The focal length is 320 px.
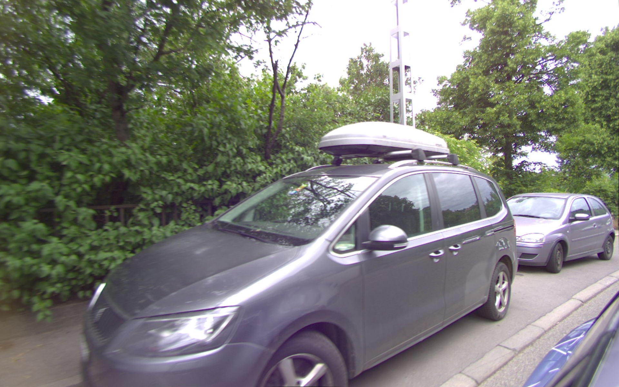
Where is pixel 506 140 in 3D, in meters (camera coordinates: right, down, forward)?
(8.49, -2.01, 13.50)

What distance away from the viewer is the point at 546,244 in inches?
219

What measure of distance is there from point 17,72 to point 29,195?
1640 mm

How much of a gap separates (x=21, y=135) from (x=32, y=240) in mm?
1013

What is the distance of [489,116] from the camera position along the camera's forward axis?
13.6 metres

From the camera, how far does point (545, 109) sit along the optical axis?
1377 centimetres

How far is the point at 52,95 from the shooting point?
15.6 ft

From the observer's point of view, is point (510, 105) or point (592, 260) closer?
point (592, 260)

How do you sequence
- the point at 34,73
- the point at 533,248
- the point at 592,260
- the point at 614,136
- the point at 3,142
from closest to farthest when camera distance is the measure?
the point at 3,142 < the point at 34,73 < the point at 533,248 < the point at 592,260 < the point at 614,136

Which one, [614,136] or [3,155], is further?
[614,136]

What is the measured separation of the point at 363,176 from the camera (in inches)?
122

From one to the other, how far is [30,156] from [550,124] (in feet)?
52.9

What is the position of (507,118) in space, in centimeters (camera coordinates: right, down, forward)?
(827, -281, 1310)

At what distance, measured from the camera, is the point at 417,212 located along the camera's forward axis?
284 centimetres

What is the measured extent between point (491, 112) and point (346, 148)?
41.5ft

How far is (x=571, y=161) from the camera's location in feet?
106

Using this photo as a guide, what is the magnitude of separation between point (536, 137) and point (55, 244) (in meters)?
18.9

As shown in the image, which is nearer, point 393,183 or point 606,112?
point 393,183

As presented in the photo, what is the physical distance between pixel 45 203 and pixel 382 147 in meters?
3.64

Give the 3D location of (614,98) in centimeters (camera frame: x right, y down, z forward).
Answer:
(2091, -595, 2162)

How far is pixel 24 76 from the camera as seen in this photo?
11.3ft

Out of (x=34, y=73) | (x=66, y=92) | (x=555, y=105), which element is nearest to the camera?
(x=34, y=73)

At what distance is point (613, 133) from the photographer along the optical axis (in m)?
21.9
